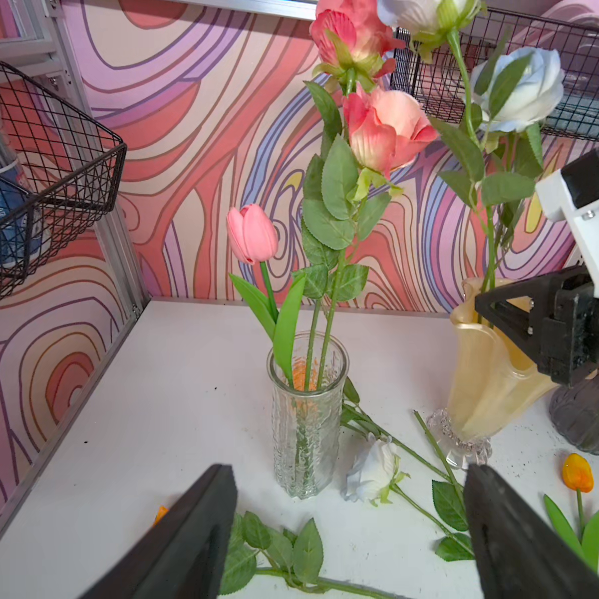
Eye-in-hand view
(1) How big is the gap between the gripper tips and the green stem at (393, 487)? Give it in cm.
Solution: about 36.6 cm
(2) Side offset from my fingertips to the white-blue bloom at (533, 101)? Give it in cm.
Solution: right by 13.7 cm
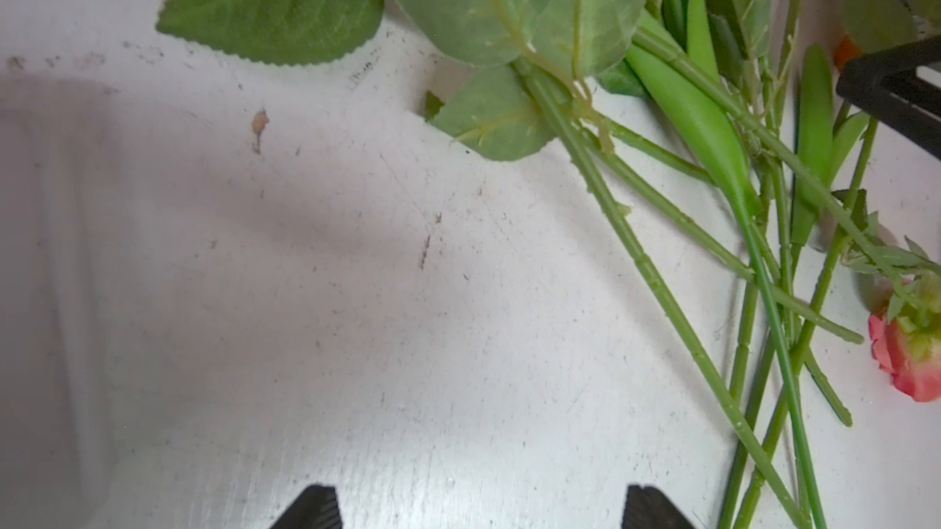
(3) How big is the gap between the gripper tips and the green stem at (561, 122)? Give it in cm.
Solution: about 9.9 cm
